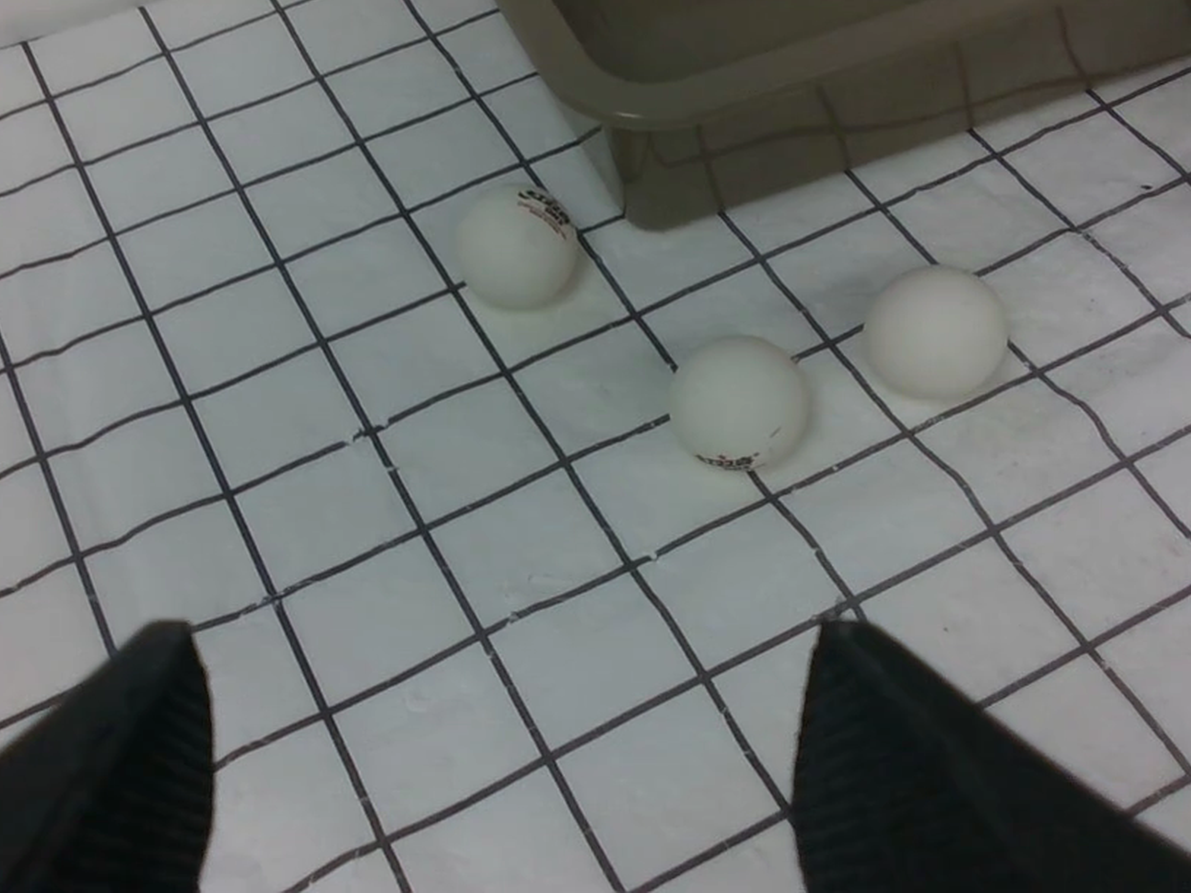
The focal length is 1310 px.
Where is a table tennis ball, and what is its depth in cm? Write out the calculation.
Position in the image: (739, 387)
Edge pixels: (674, 424), (805, 381)
Apparent size = √((805 − 674)² + (424 − 381)²) = 138 px
True size ≈ 4.0 cm
Distance from the camera = focal length × true size / apparent size = 1310 × 4.0 / 138 = 38.0 cm
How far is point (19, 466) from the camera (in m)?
0.416
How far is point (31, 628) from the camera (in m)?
0.384
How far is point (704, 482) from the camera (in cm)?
39.7
